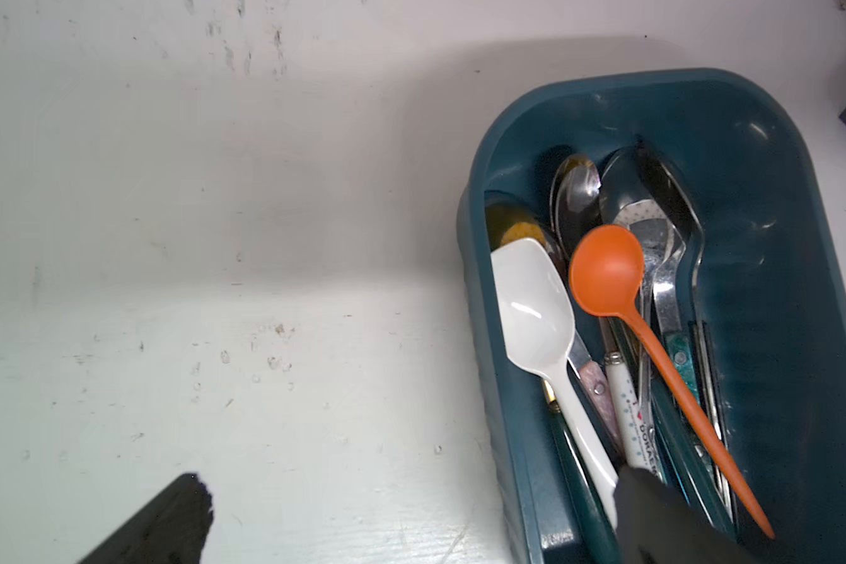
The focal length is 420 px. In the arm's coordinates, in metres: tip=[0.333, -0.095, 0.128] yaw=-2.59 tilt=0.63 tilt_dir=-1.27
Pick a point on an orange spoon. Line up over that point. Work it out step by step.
Orange spoon: at (606, 263)
Where the gripper would land: (374, 393)
Error right in the image ~ 0.111 m
Error up in the image ~ 0.060 m
Image right, in the arm's axes = (cos(yaw), sin(yaw)) = (cos(-2.59), sin(-2.59)) = (-0.852, -0.524)
Image up, in the arm's axes = (-sin(yaw), cos(yaw)) = (0.524, -0.852)
Move = error right * image right + error up * image up = 0.111 * (-0.852, -0.524) + 0.060 * (0.524, -0.852) = (-0.063, -0.109) m
Goal = tip + move = (0.333, -0.095) + (-0.063, -0.109) = (0.270, -0.204) m
Length of the move = sqrt((-0.063)**2 + (-0.109)**2) = 0.126 m
Lined up before the move (within 0.02 m)? 0.126 >= 0.02, so no
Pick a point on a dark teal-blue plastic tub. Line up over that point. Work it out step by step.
Dark teal-blue plastic tub: at (773, 305)
Where the gripper would land: (374, 393)
Error right in the image ~ 0.197 m
Error up in the image ~ 0.041 m
Image right, in the arm's axes = (cos(yaw), sin(yaw)) = (cos(-2.59), sin(-2.59)) = (-0.852, -0.524)
Image up, in the arm's axes = (-sin(yaw), cos(yaw)) = (0.524, -0.852)
Move = error right * image right + error up * image up = 0.197 * (-0.852, -0.524) + 0.041 * (0.524, -0.852) = (-0.146, -0.138) m
Goal = tip + move = (0.333, -0.095) + (-0.146, -0.138) = (0.187, -0.233) m
Length of the move = sqrt((-0.146)**2 + (-0.138)**2) = 0.201 m
Lined up before the move (within 0.02 m)? 0.201 >= 0.02, so no
